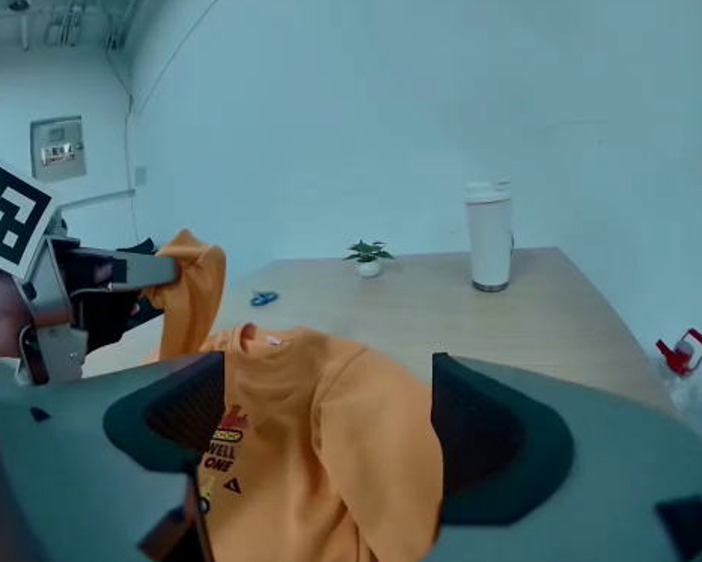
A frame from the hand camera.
Question: Can you tell how far the surface at (461, 208) is from the camera?
1. 5.7 in 2. 14.4 in 3. 22.9 in 4. 9.1 in
Answer: 3.

Question: What distance is the surface at (475, 350) from the camera at?
1. 40.0 in 2. 21.5 in 3. 11.5 in
Answer: 3.

Question: nearer the camera? the surface at (146, 273) or the surface at (311, 317)
1. the surface at (311, 317) 2. the surface at (146, 273)
Answer: 2.

Question: What depth does the camera see the surface at (410, 341) at?
1. 28.4 in 2. 6.3 in 3. 13.4 in
Answer: 3.

Question: How much distance separates the camera from the surface at (448, 103)?
1. 18.5 in 2. 8.5 in 3. 12.5 in 4. 27.3 in
Answer: 1.

Question: Along the viewing direction, how far away is the surface at (350, 205)?
1. 28.3 in 2. 15.7 in
Answer: 1.

